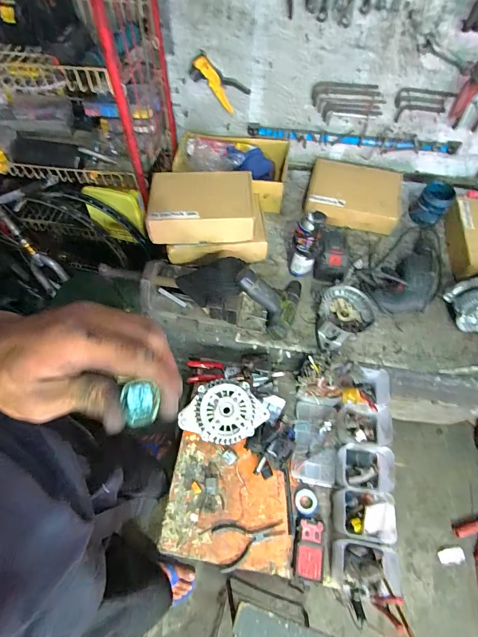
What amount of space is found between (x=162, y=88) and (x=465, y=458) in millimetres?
1698

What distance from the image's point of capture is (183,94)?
1039 mm

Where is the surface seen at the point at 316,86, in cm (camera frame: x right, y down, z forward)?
(22.0, -65.5, 95.6)

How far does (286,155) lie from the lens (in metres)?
1.134

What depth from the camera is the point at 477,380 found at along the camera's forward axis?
0.833 meters

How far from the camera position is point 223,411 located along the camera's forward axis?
0.725 m

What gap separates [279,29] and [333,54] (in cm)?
15.1

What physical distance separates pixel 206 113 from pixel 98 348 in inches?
43.58

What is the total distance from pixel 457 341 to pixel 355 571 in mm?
608

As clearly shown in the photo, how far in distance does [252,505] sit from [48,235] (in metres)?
1.239

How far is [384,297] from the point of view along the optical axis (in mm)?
890

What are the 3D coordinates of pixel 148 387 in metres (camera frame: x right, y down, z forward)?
(-0.058, 0.044, 0.217)

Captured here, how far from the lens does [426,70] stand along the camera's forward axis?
87.9cm

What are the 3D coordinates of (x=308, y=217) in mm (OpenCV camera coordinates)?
(163, -237, 794)

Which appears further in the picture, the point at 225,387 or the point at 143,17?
the point at 143,17

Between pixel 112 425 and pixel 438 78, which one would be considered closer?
pixel 112 425

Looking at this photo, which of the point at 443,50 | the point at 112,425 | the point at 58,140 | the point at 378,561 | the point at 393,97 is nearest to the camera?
the point at 112,425

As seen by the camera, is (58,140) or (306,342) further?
(58,140)

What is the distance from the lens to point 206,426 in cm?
71.9

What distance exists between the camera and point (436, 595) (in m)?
1.108

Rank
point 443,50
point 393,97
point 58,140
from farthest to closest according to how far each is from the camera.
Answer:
point 58,140 > point 393,97 > point 443,50

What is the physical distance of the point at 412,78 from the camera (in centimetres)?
90.2

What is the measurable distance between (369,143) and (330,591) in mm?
1421
